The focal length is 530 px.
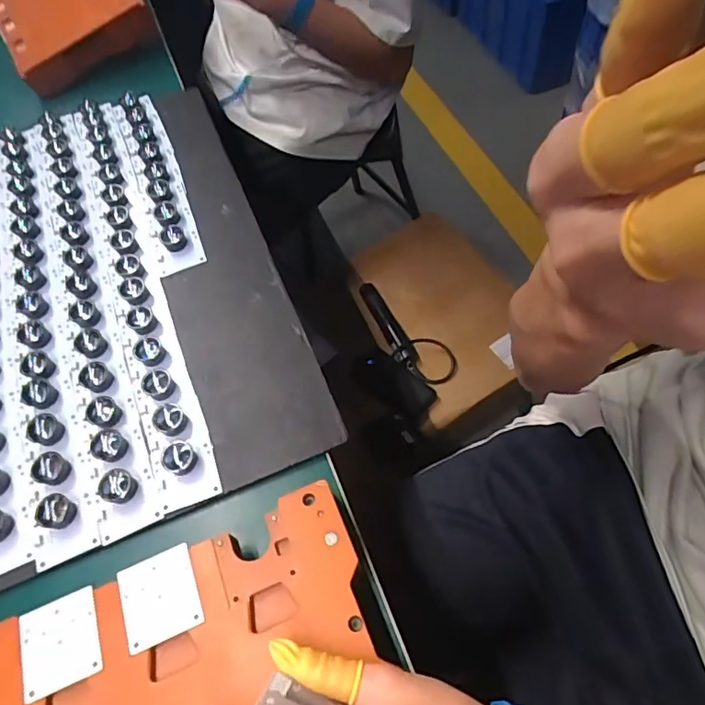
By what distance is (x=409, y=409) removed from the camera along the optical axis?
95.9 cm

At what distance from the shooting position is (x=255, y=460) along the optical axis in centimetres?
38.4

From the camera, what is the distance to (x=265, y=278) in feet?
1.539

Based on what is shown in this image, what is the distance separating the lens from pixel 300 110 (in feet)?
2.669

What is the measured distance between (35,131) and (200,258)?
0.291 m

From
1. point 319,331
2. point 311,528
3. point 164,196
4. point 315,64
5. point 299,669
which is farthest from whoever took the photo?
point 319,331

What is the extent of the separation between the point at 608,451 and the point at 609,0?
123.6 centimetres

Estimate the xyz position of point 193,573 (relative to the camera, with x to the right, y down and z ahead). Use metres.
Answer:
(-0.096, 0.134, 0.325)

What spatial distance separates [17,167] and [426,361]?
2.305 ft

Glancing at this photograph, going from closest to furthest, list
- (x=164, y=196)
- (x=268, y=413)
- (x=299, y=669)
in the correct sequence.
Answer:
(x=299, y=669)
(x=268, y=413)
(x=164, y=196)

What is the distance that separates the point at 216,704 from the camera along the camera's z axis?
29.3 cm

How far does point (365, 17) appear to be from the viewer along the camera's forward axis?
0.656 metres

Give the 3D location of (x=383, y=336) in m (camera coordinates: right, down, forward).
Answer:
(0.062, -0.031, 1.044)

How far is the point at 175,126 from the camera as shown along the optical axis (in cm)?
56.9

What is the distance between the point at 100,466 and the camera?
390mm

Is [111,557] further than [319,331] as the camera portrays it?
No

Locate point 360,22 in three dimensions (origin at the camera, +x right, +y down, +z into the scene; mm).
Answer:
(10, -411, 652)

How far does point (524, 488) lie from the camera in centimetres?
47.7

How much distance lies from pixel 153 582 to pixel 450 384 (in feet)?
2.426

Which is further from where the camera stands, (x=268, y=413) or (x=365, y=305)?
(x=365, y=305)

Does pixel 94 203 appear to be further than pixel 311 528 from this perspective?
Yes

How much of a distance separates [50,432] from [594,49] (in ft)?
4.966

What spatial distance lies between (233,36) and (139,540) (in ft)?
2.304
